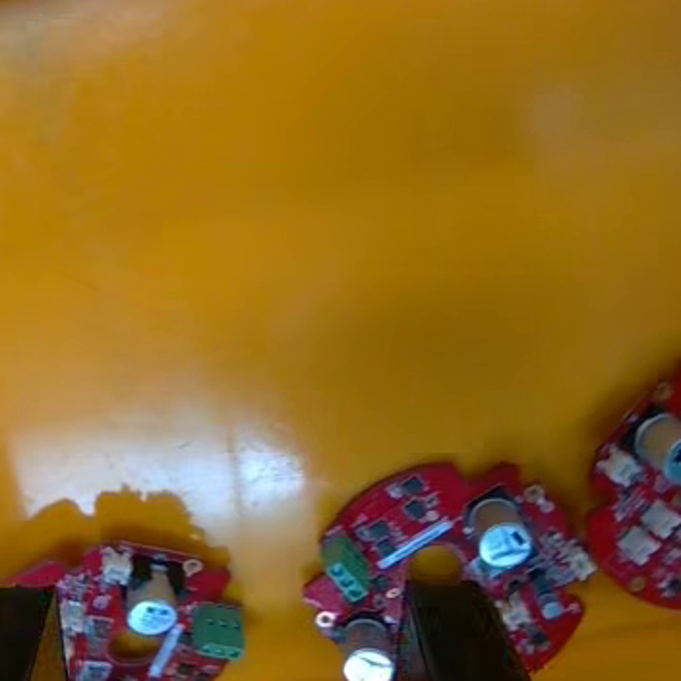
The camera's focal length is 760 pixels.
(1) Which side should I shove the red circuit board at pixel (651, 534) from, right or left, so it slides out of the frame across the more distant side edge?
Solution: right
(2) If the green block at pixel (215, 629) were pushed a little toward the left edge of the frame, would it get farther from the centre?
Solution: yes
